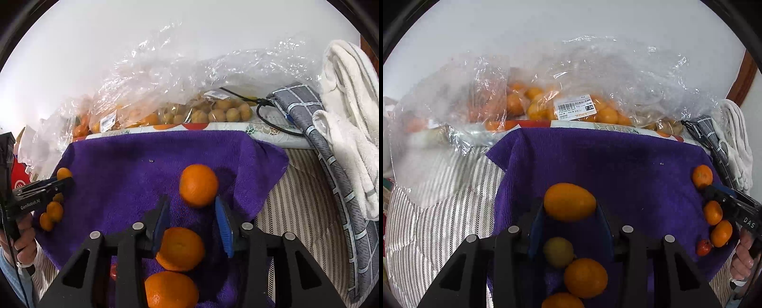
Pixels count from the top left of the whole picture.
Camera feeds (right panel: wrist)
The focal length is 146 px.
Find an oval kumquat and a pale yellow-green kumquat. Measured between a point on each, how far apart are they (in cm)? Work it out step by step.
Oval kumquat: pixel (569, 201), depth ≈ 10.2 cm
Pale yellow-green kumquat: pixel (558, 251), depth ≈ 9.2 cm
Offset across the image ≈ 3.8 cm
Depth offset = 10.2 − 9.2 = 1.0 cm
Straight-line distance = √(offset across the image² + depth offset²) = √(3.8² + 1.0²) = 3.9 cm
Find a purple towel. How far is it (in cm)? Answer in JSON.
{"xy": [620, 166], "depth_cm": 17.3}
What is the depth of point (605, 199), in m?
0.146
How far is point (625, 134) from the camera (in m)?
0.168
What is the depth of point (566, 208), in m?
0.101
